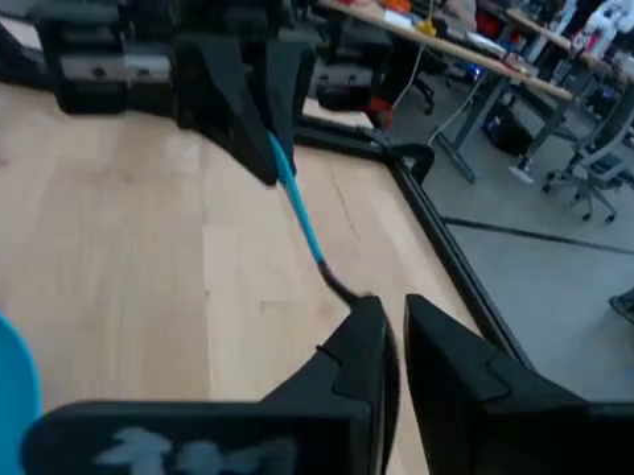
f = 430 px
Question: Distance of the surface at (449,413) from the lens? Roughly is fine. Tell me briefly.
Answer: 7 cm from the camera.

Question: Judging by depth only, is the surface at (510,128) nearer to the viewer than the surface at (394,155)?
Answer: no

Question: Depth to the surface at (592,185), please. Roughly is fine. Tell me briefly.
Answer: Depth: 334 cm.

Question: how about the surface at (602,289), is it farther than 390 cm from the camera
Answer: no

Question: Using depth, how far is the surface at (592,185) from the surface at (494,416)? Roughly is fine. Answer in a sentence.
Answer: That's roughly 401 cm.

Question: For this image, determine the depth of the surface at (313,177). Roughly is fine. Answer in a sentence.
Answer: The surface at (313,177) sits about 60 cm away.

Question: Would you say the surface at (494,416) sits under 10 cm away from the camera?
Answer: yes

